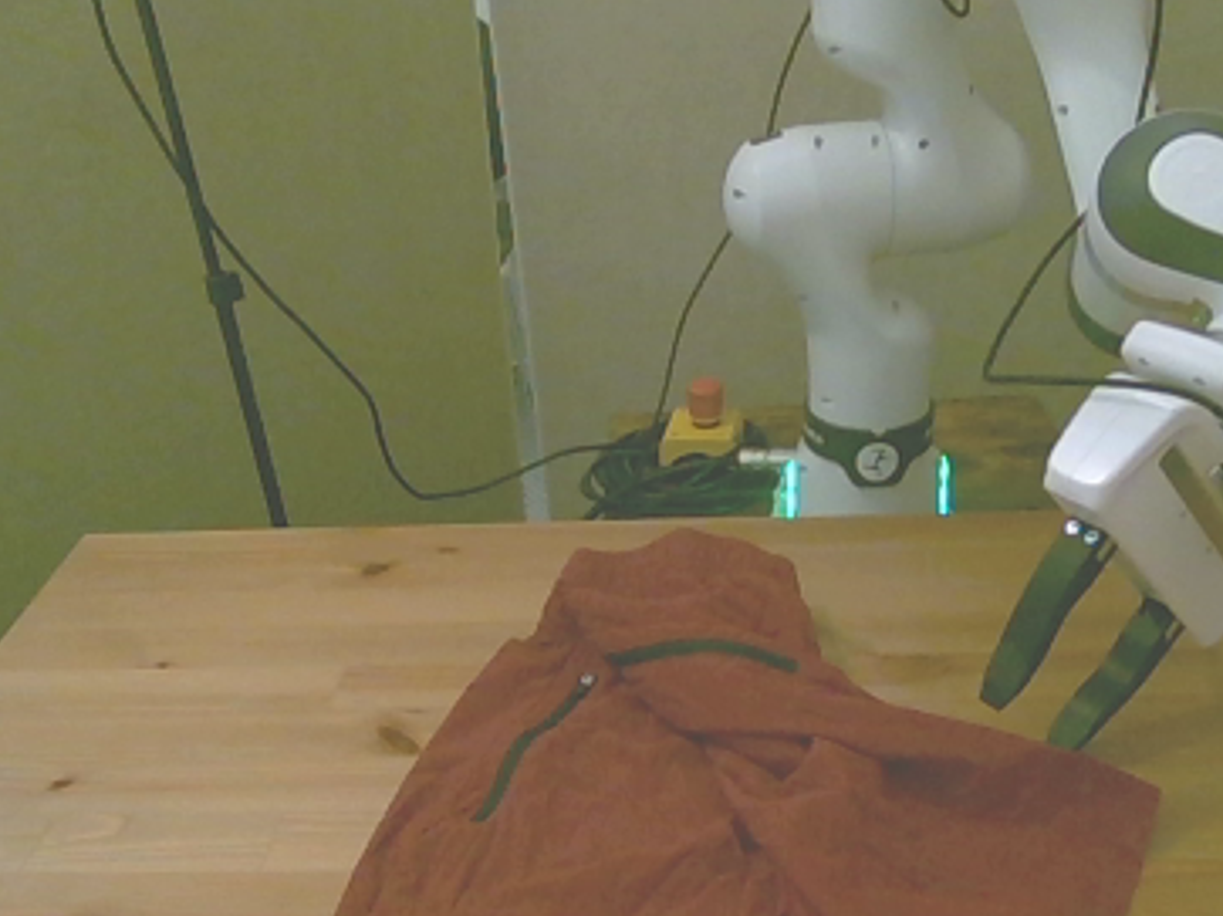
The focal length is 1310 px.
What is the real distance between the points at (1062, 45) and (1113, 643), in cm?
36.1
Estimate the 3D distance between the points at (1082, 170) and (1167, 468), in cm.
25.5
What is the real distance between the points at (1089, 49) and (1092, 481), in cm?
32.8
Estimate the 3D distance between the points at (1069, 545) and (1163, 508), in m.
0.050
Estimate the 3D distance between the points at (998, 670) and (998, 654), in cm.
0.9
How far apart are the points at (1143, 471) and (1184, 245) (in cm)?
12.5
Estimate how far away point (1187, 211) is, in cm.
64.9
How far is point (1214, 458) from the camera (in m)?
0.646
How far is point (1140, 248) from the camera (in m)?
0.666
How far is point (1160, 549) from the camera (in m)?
0.659
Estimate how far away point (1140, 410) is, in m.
0.613
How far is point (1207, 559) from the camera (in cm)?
69.3
